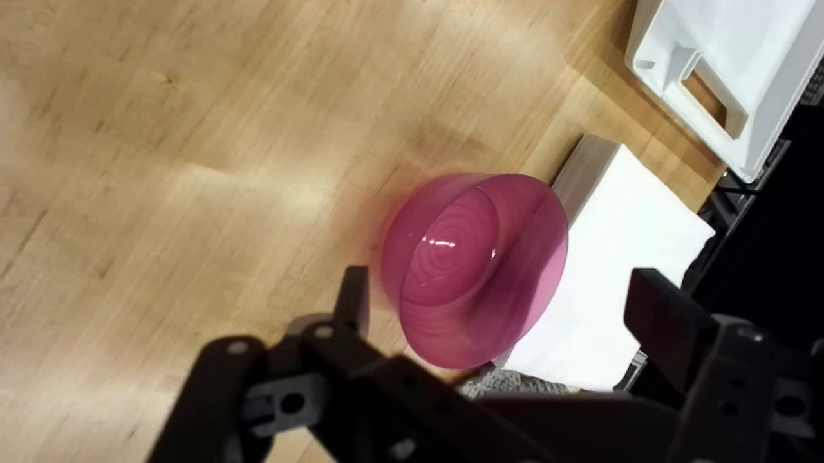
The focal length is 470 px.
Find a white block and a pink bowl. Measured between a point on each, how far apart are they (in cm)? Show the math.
White block: at (618, 258), depth ≈ 34.9 cm
Pink bowl: at (476, 270), depth ≈ 32.9 cm
Offset across the image ≈ 10.8 cm
Depth offset = 34.9 - 32.9 = 2.0 cm
Total distance = sqrt(offset across the image^2 + depth offset^2) = sqrt(10.8^2 + 2.0^2) = 11.0 cm
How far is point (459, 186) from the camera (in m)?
0.252
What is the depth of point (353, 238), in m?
0.267
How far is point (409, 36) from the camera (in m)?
0.239
